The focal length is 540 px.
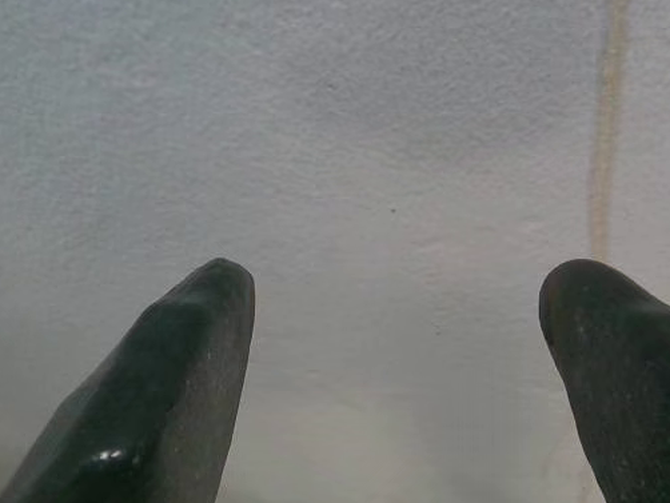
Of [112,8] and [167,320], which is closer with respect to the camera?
[167,320]

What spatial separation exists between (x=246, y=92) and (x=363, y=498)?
1.137 feet

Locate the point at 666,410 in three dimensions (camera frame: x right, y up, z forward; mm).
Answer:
(39, -19, 61)

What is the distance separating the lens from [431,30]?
0.572 feet

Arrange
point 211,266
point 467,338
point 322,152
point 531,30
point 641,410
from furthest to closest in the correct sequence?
point 467,338 → point 322,152 → point 531,30 → point 211,266 → point 641,410

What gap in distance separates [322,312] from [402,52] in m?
0.141

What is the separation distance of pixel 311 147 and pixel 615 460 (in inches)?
6.33

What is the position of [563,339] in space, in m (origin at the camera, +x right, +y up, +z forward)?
(0.040, -0.015, 0.093)

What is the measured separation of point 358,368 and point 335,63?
0.591 ft

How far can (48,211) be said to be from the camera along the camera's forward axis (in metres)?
0.256

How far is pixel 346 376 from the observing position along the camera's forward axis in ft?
1.035

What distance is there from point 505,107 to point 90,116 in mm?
158

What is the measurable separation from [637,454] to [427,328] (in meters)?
0.207

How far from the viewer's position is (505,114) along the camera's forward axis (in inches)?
7.49

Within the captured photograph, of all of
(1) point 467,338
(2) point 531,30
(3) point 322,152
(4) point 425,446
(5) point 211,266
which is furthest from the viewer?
(4) point 425,446

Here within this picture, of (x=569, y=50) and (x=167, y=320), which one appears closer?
(x=167, y=320)

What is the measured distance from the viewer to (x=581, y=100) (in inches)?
7.22

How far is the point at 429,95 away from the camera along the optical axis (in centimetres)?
18.9

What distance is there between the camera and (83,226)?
10.18 inches

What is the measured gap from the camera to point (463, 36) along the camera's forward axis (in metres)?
0.174

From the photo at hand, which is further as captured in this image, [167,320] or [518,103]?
[518,103]

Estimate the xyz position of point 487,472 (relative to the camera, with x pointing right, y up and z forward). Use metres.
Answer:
(0.106, -0.153, 0.368)

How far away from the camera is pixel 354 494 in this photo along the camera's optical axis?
0.426m
